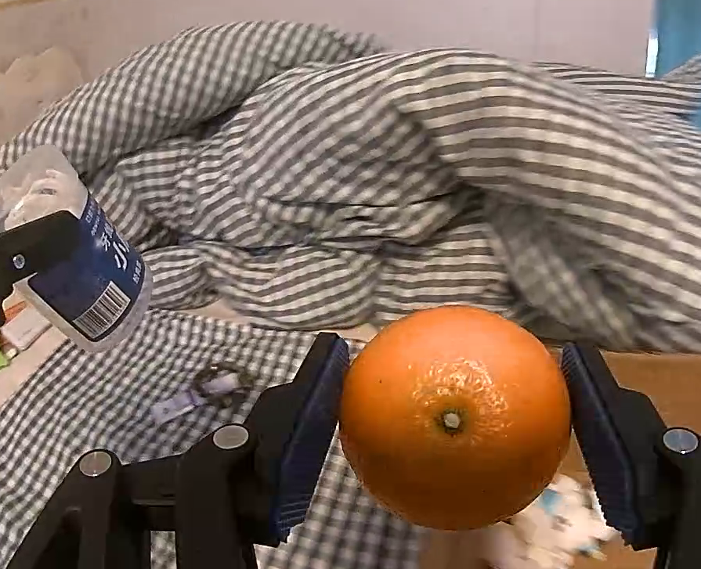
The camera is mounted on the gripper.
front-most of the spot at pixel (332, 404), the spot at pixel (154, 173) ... spot at pixel (332, 404)
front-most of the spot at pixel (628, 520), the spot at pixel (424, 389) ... spot at pixel (628, 520)
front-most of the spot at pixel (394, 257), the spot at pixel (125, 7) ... spot at pixel (394, 257)
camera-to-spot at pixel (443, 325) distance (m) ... 0.106
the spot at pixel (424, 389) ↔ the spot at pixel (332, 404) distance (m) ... 0.021
